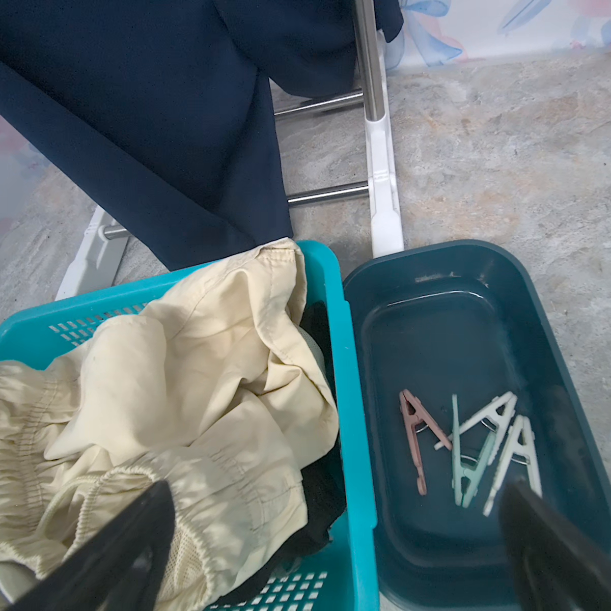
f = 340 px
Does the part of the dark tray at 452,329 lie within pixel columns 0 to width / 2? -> No.
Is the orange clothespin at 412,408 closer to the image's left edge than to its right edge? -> No.
